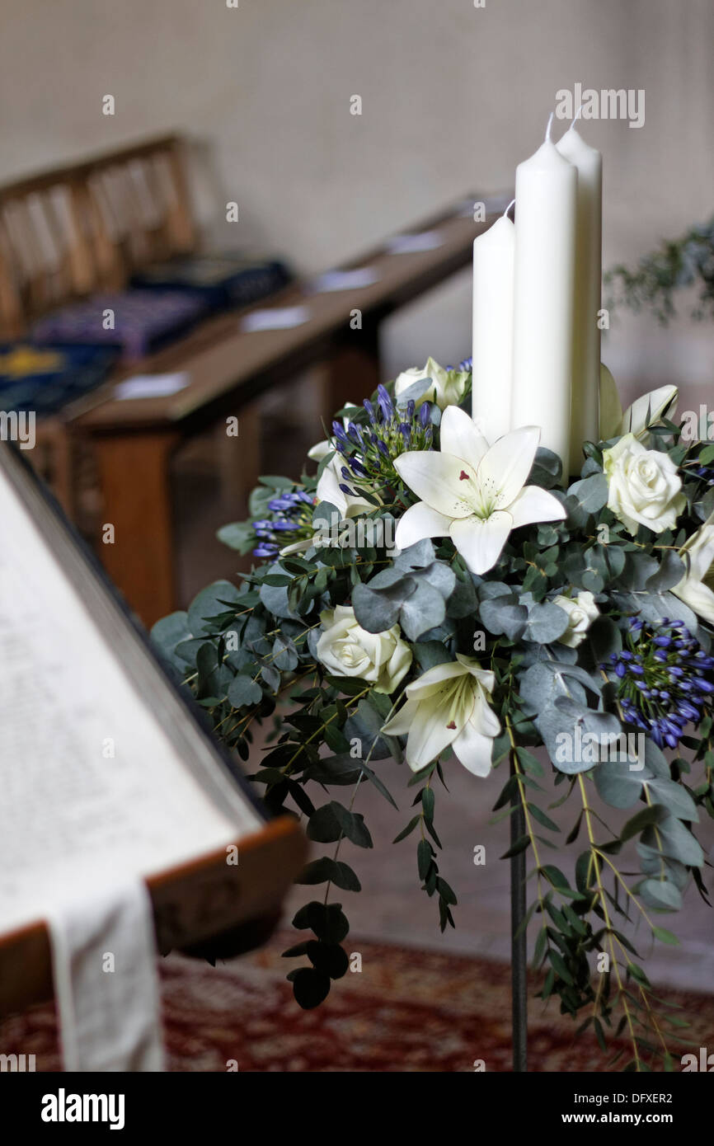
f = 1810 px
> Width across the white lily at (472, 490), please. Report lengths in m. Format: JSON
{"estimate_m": 0.134}
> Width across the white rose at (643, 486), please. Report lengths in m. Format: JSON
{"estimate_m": 0.063}
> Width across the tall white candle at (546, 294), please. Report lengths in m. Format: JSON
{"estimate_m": 0.044}
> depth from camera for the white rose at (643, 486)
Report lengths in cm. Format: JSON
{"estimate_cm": 143.5}
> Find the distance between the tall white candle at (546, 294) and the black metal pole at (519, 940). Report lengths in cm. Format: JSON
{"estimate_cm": 55.3}
